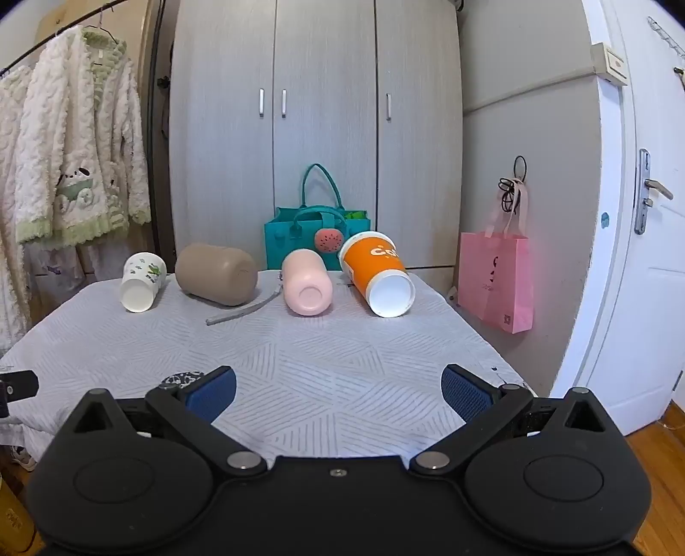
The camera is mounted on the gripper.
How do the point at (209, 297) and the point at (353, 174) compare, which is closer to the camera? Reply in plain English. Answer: The point at (209, 297) is closest.
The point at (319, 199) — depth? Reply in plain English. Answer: Looks like 40.1 inches.
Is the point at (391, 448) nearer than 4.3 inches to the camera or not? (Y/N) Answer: N
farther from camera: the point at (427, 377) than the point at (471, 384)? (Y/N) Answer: Y
